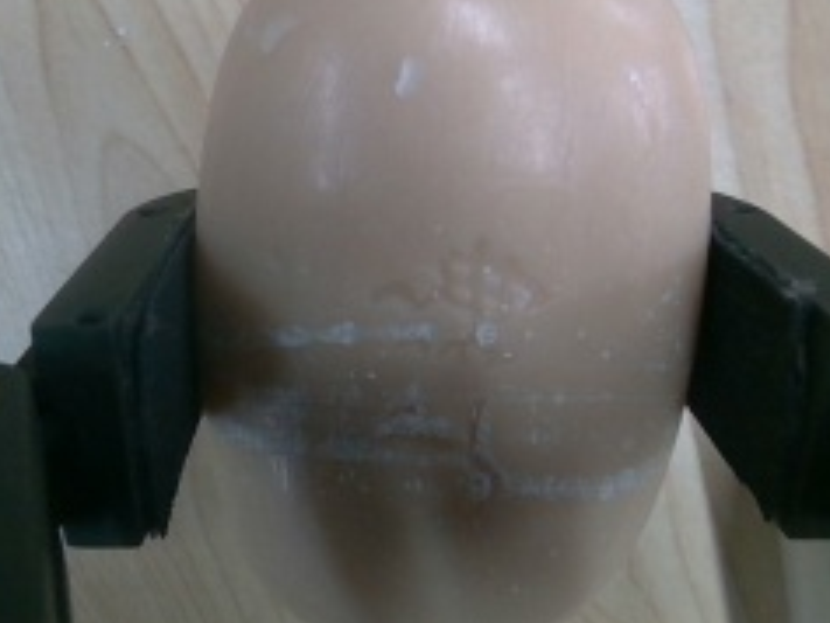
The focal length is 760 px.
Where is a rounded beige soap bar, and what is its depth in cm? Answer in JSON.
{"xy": [453, 222], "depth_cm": 7.3}
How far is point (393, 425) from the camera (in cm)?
7.9
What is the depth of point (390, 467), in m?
0.081
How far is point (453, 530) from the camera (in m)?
0.082
